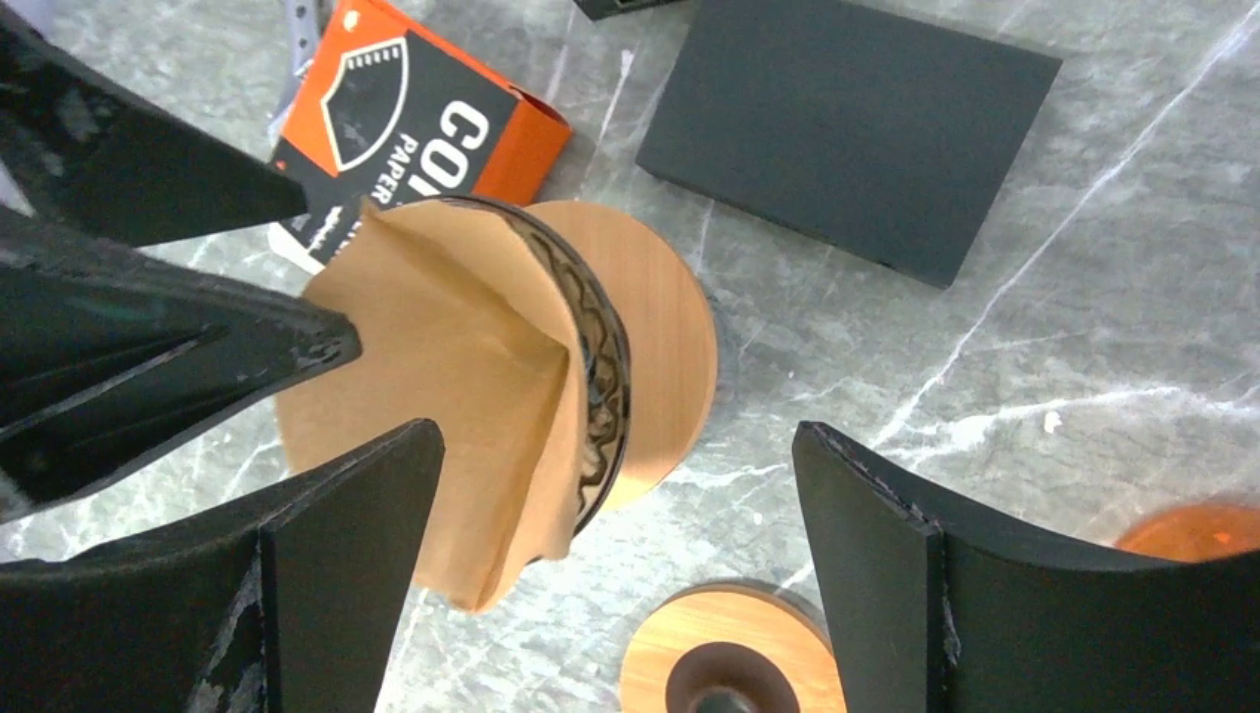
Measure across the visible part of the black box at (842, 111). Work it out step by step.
Actual size ≈ 15.6 cm
Edges: (683, 48), (1005, 176)
Apparent size = √((1005 - 683)² + (176 - 48)²) = 347 px
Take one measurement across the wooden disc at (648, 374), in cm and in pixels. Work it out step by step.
Actual size ≈ 9.9 cm
Edges: (605, 207), (673, 470)
Apparent size = √((673 - 605)² + (470 - 207)²) = 272 px
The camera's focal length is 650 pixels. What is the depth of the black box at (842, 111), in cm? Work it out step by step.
Distance = focal length × actual size / apparent size = 650 × 15.6 / 347 = 29.2 cm
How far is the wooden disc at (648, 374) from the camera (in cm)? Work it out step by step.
Distance = focal length × actual size / apparent size = 650 × 9.9 / 272 = 23.7 cm
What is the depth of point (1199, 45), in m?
0.26
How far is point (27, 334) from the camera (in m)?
0.13
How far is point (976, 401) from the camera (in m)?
0.29
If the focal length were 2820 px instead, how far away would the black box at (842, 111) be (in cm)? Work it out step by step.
Distance = focal length × actual size / apparent size = 2820 × 15.6 / 347 = 126.8 cm
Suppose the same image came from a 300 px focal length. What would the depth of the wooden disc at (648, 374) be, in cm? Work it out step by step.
Distance = focal length × actual size / apparent size = 300 × 9.9 / 272 = 10.9 cm
